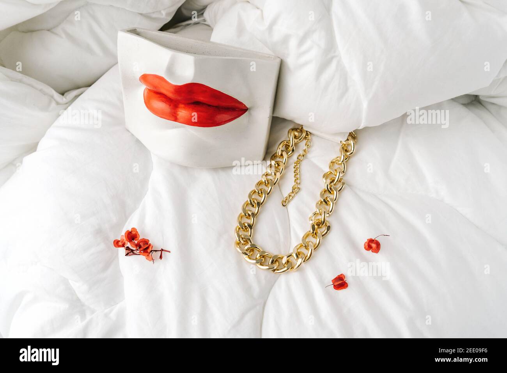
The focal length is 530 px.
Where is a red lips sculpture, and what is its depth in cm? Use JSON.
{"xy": [189, 103], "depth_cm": 52.3}
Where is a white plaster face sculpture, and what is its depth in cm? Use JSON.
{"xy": [195, 97], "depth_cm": 51.6}
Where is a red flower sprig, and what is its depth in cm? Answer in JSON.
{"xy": [137, 246], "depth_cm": 50.6}
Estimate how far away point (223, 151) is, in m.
0.556
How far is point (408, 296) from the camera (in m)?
0.506
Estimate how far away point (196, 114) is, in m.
0.521
